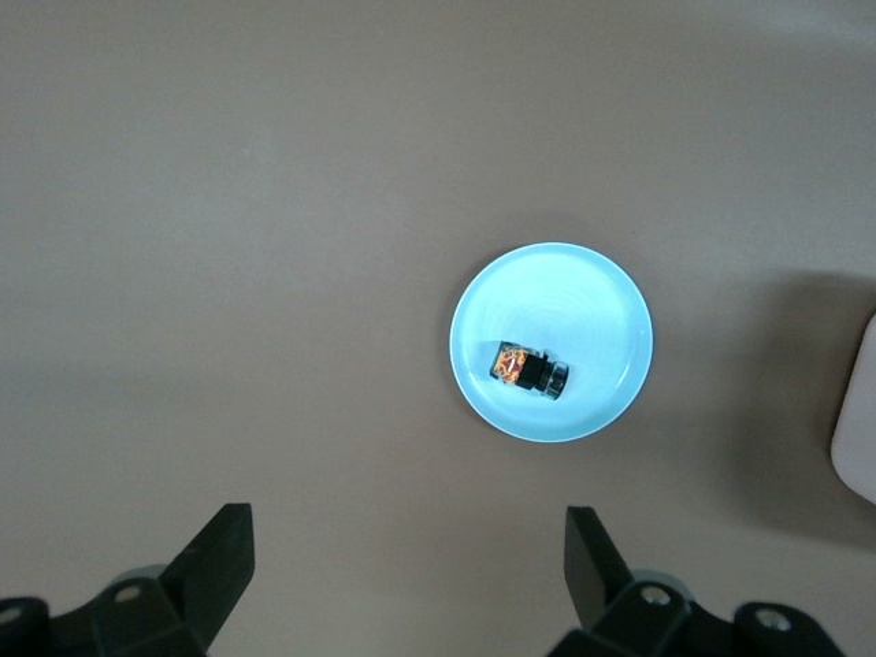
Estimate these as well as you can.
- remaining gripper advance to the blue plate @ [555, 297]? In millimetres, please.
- 340 millimetres
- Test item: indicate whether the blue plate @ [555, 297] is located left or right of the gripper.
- right
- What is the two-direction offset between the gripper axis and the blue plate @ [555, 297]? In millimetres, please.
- right: 115 millimetres, up: 67 millimetres
